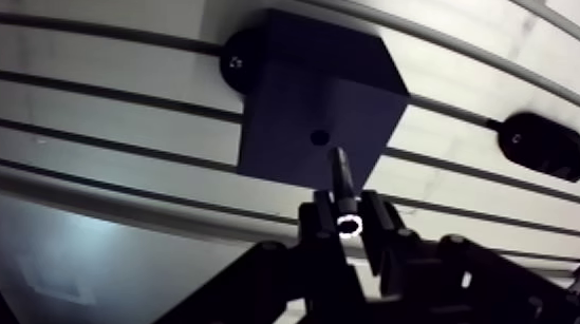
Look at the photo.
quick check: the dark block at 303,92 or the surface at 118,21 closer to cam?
the dark block at 303,92

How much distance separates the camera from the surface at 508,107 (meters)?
roughly 0.282m

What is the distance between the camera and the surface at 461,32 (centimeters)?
roughly 24.1cm

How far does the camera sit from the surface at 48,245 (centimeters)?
roughly 37.6cm

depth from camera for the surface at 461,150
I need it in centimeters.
roughly 31.0cm

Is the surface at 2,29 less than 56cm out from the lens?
yes

